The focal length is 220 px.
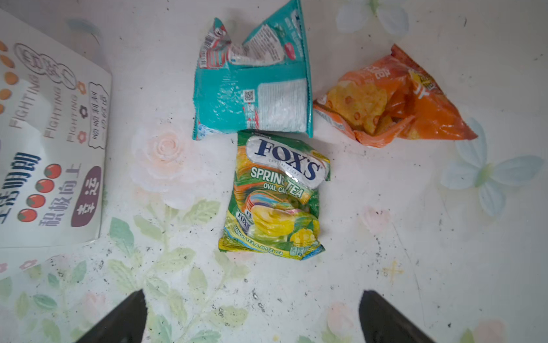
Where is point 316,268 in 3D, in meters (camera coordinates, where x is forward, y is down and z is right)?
(0.289, 0.118, 0.054)

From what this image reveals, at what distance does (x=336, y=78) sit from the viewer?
0.287 m

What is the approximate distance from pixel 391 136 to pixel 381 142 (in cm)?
1.0

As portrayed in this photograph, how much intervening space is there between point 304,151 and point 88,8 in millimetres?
332

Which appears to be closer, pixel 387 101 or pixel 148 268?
pixel 387 101

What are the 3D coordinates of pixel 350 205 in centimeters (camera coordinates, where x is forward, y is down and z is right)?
(29.0, 4.2, 9.6)

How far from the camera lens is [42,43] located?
0.186 m

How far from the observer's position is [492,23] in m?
0.293

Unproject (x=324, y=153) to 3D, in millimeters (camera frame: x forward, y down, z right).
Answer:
(288, -21, 63)

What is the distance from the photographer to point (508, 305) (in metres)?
0.299

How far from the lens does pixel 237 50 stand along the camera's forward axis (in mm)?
221

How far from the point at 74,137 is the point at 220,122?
5.97 inches

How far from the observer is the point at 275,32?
232mm

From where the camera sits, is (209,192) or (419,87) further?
(209,192)

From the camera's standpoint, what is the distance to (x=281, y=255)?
0.848 feet

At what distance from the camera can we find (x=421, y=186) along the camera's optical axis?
293 mm

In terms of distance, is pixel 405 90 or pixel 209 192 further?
pixel 209 192

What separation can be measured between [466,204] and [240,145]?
0.287 meters

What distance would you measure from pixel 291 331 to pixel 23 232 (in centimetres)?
32.0

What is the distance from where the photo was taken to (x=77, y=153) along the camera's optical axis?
216mm

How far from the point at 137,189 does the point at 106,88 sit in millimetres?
128
